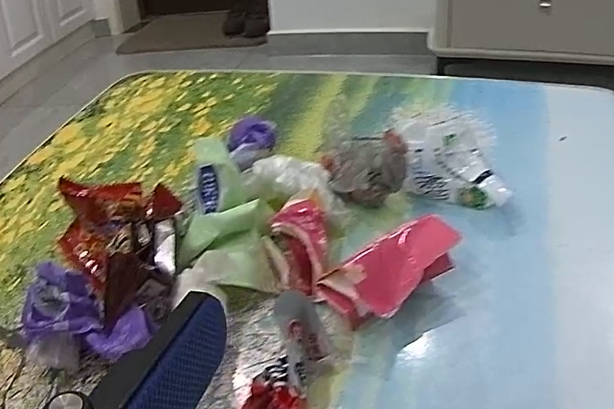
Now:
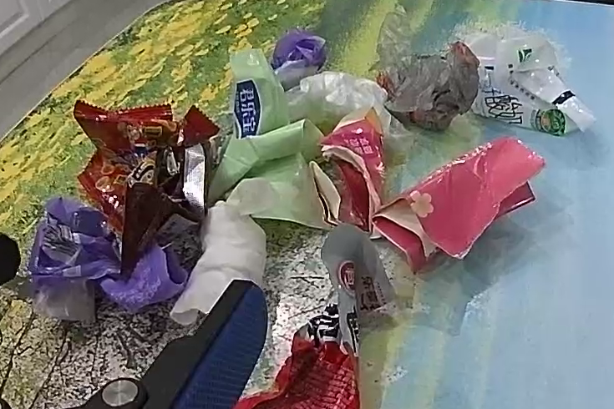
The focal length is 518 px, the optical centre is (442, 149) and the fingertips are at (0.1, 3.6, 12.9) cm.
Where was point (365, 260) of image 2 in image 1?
[309, 319]
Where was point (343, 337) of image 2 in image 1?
[292, 382]
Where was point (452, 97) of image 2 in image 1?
[384, 179]
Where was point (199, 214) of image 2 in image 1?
[169, 279]
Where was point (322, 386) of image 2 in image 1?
out of view
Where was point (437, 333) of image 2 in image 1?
[371, 379]
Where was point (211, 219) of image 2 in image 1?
[180, 283]
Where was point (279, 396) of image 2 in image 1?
out of view
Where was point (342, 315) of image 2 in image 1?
[292, 364]
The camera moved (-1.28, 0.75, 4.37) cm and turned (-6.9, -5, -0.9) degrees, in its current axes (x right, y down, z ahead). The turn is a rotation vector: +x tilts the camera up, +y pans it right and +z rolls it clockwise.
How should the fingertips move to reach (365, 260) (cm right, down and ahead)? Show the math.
Same point in image 1: (309, 319)
Lens distortion: too large to triangulate
Depth by eye ~ 20.6 cm
Right of the camera = (x - centre x) * depth / focal length = (365 - 442) * 20.6 / 518 = -3.1 cm
Down from the camera = (y - centre y) * depth / focal length = (260 - 149) * 20.6 / 518 = 4.4 cm
From the fingertips = (right, down, depth) - fingertips = (-3.1, 4.4, 20.6) - (0.1, 3.6, 12.9) = (-3.2, 0.8, 7.7) cm
Would closing now pinch that exact spot? no
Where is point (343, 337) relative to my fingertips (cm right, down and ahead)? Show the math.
Same point in image 1: (292, 382)
Lens distortion: too large to triangulate
Depth by eye ~ 18.6 cm
Right of the camera ~ -3.8 cm
Down from the camera ~ 7.2 cm
From the fingertips = (right, down, depth) - fingertips = (-3.8, 7.2, 18.6) - (0.1, 3.6, 12.9) = (-3.9, 3.6, 5.7) cm
Would closing now pinch that exact spot? no
